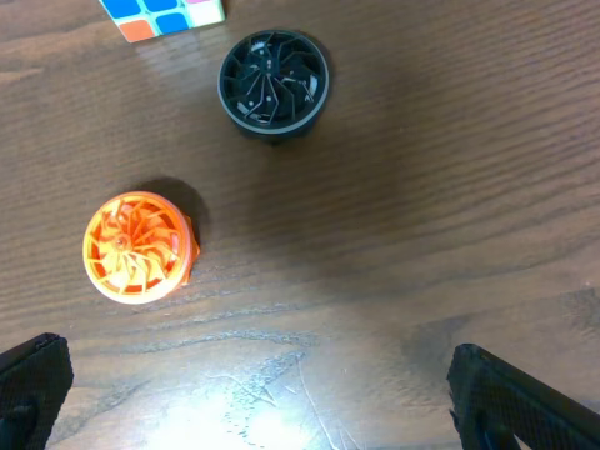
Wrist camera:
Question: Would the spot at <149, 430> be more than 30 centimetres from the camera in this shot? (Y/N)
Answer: N

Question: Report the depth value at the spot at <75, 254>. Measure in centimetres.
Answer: 20.2

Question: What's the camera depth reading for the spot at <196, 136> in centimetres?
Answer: 20.9

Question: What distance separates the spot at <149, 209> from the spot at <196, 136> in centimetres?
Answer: 5.0

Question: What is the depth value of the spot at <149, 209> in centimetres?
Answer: 18.1

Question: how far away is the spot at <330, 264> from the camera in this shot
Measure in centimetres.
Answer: 19.9

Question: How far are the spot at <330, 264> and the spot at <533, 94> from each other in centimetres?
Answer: 12.8

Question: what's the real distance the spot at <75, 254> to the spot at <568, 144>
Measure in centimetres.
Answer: 24.9

